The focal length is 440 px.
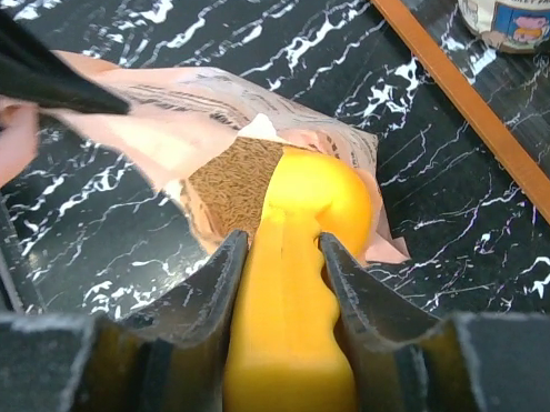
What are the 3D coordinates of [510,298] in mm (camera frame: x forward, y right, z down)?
(359, 198, 78)

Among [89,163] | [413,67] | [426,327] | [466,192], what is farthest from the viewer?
[89,163]

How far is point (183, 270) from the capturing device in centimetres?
45.2

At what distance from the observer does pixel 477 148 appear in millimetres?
387

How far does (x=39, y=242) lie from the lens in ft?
1.679

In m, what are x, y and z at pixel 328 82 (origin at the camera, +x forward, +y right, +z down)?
(0.441, 0.055, -0.127)

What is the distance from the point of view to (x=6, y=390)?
3.5 cm

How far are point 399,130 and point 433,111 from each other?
0.037m

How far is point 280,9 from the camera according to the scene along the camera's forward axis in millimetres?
472

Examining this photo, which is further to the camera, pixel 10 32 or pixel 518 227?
pixel 518 227

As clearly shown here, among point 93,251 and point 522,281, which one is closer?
point 522,281

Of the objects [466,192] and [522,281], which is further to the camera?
[466,192]

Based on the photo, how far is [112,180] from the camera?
1.628 ft

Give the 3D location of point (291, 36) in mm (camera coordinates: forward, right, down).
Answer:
(462, 18, -184)

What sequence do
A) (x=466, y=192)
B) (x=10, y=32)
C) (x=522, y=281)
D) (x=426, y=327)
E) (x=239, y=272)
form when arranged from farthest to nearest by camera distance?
(x=466, y=192) → (x=522, y=281) → (x=10, y=32) → (x=239, y=272) → (x=426, y=327)

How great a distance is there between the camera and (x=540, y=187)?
346 millimetres

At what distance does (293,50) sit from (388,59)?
101 mm

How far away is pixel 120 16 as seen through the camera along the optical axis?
53.7 cm

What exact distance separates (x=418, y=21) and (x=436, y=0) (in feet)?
0.092

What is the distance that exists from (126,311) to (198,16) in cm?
34.1

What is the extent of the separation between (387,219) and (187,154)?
23.9cm

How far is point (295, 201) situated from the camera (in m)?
0.169

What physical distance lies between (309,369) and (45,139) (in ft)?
1.814
